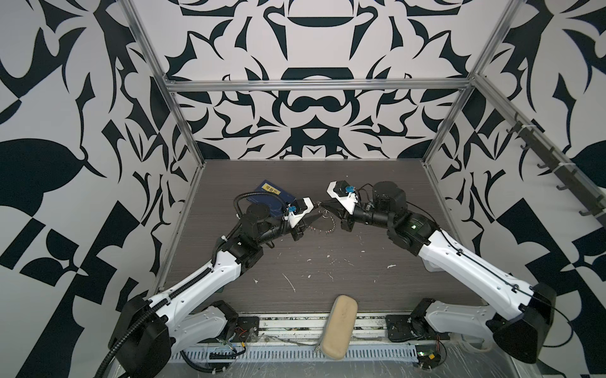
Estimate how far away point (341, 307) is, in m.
0.76
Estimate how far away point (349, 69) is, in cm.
92.0
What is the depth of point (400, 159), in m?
1.27
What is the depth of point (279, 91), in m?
0.99
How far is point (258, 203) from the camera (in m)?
0.58
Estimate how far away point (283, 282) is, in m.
0.85
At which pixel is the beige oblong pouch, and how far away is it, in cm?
(344, 310), 75.3 cm
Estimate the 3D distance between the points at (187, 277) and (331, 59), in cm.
84.4
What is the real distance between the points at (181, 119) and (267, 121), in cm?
37.3
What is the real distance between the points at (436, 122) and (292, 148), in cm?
68.5
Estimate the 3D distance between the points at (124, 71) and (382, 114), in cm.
97.7
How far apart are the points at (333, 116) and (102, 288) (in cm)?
101.5
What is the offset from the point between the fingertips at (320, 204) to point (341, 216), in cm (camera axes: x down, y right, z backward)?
3.1, 5.4, 4.1
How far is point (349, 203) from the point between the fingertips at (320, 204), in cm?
9.8
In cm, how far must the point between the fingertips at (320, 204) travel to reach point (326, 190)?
10.6
